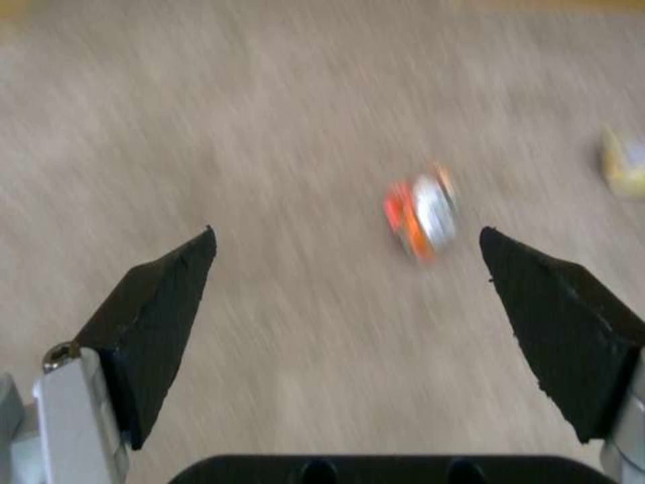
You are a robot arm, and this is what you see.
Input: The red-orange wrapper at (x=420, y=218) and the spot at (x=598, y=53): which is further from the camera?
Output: spot at (x=598, y=53)
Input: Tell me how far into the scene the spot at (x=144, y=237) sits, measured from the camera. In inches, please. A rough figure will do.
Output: 14
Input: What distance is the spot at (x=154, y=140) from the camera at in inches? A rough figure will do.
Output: 16
